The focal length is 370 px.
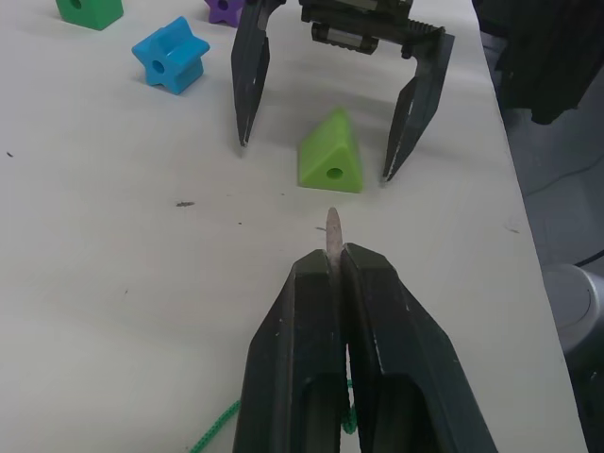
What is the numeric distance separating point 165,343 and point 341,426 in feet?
0.255

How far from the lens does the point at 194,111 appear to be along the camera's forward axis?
0.203 meters

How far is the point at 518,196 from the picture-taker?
0.197 metres

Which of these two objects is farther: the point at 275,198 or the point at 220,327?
the point at 275,198

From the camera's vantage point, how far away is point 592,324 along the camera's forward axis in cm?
28.1

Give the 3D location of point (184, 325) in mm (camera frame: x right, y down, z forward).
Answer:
(-40, 34, 127)

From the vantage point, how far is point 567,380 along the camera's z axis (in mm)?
135

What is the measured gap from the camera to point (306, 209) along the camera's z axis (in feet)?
0.557

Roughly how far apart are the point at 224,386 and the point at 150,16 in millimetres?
262

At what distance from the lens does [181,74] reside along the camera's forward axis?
20.2 cm

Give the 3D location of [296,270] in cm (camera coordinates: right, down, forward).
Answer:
(-0.1, 1.0, 8.1)

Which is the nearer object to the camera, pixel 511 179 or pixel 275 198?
pixel 275 198

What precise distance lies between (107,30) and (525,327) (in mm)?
293

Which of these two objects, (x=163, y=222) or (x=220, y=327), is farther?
(x=163, y=222)

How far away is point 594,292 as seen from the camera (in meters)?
0.290

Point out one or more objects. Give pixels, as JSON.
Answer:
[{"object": "lace", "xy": [332, 224]}]

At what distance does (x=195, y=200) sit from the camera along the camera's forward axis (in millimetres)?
163

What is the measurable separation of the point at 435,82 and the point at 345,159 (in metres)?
0.061
